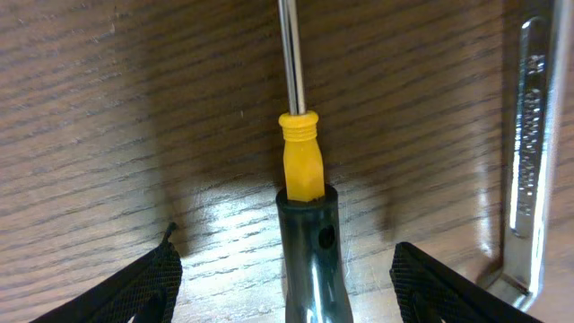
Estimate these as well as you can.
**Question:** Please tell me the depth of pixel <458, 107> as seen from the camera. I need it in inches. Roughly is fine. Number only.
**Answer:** 3

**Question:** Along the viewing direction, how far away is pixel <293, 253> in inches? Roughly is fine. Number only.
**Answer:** 3

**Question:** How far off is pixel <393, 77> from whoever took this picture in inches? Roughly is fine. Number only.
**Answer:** 3

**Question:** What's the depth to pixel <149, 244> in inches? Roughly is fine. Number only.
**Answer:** 4

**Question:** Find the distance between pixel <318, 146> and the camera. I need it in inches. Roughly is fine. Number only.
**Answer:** 4

